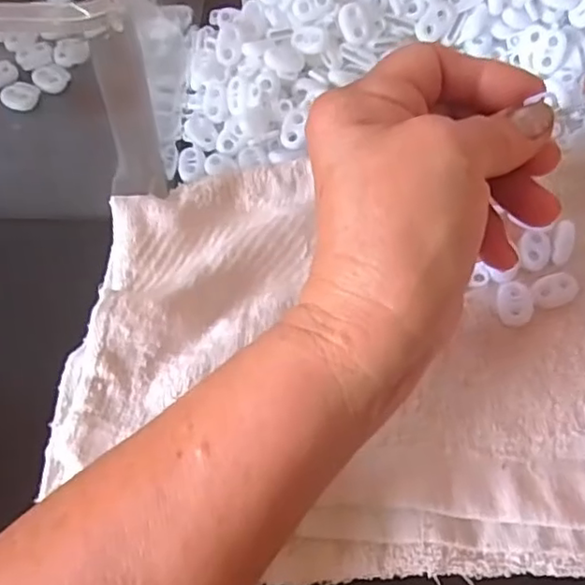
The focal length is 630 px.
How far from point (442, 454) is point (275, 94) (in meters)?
0.206

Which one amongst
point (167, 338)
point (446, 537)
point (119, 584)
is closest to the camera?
point (119, 584)

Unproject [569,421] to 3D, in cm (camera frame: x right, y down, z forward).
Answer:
(11.5, 5.4, 26.6)

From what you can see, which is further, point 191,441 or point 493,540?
point 493,540

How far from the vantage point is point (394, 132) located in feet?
0.660

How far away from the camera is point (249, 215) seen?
0.323m

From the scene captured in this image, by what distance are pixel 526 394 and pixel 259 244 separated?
136mm

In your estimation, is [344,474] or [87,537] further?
[344,474]

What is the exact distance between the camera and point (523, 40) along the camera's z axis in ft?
1.129

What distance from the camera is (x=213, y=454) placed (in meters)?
0.195

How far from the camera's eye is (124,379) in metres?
0.278

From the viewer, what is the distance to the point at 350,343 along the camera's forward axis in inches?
7.69

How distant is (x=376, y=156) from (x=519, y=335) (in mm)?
128

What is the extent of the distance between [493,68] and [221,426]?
0.164 m

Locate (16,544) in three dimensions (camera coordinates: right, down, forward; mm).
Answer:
(-87, 79, 200)

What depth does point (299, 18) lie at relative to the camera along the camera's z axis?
0.345 meters

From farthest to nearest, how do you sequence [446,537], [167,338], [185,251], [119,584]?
[185,251] → [167,338] → [446,537] → [119,584]

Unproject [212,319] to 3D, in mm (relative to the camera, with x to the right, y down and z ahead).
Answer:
(-36, 12, 289)

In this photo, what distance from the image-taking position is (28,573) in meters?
0.193

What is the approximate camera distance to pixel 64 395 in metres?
0.277

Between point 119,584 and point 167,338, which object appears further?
point 167,338

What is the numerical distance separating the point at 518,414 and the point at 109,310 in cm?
17.8

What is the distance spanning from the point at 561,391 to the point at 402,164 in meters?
0.137
